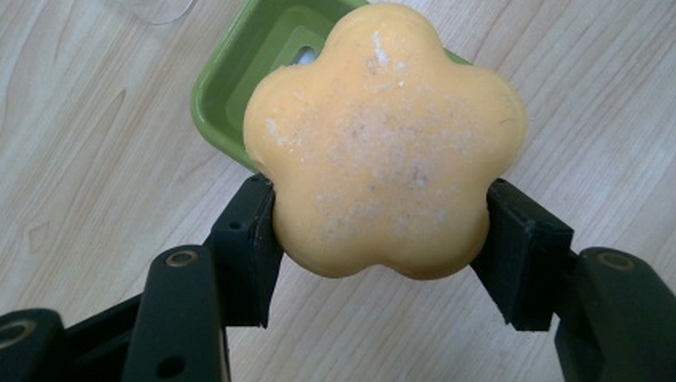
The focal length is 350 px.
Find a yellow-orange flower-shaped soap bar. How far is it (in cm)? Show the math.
Location: (386, 126)
Edge pixels: (296, 261), (450, 62)
Apparent size = sqrt((450 - 296)^2 + (261 - 62)^2) = 252 px
Actual size: about 5.7 cm
Distance from the camera = focal length * actual size / apparent size = 350 * 5.7 / 252 = 7.9 cm
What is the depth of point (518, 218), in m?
0.074
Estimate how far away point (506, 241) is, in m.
0.078
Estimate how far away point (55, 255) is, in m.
0.212
